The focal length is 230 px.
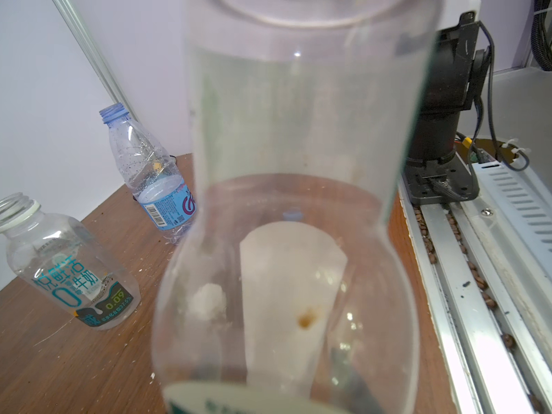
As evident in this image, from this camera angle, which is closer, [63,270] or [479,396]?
[479,396]

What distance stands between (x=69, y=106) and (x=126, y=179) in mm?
457

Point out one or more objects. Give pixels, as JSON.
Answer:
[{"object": "bottle", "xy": [298, 125]}]

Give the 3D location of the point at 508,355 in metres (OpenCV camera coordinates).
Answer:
(0.166, 0.099, 0.164)

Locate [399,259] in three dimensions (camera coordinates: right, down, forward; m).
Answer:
(0.132, 0.053, 0.250)

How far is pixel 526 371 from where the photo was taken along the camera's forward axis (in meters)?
0.155

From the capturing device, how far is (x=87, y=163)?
0.601 meters

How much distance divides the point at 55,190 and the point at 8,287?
0.211 metres

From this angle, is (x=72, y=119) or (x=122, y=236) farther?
(x=72, y=119)

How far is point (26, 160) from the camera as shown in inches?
19.18

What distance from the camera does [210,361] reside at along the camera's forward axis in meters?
0.208

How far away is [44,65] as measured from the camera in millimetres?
537

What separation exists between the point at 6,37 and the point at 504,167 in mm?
902

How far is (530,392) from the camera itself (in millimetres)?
146

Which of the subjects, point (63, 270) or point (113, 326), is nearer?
point (63, 270)

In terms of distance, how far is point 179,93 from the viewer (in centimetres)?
65.8

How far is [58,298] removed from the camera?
22.9 centimetres

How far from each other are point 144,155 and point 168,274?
0.496ft
